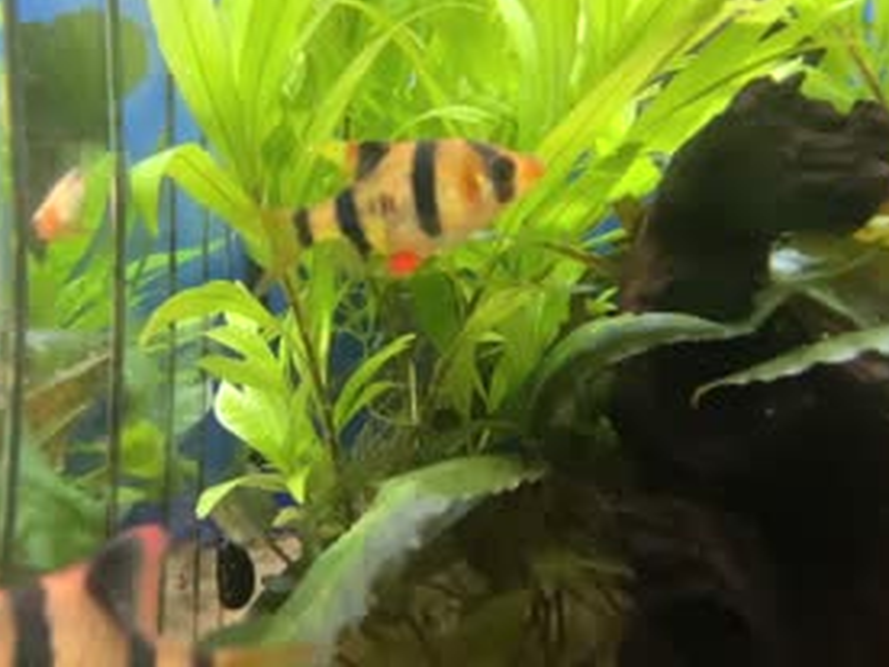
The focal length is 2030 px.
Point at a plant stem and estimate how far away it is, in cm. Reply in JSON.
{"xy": [314, 372], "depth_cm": 53.1}
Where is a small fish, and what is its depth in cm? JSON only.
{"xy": [417, 198], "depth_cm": 46.3}
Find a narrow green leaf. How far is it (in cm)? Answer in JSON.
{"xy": [388, 542], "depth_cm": 41.2}
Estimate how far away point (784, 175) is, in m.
0.433
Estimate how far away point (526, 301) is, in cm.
50.1
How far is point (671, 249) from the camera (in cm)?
45.0
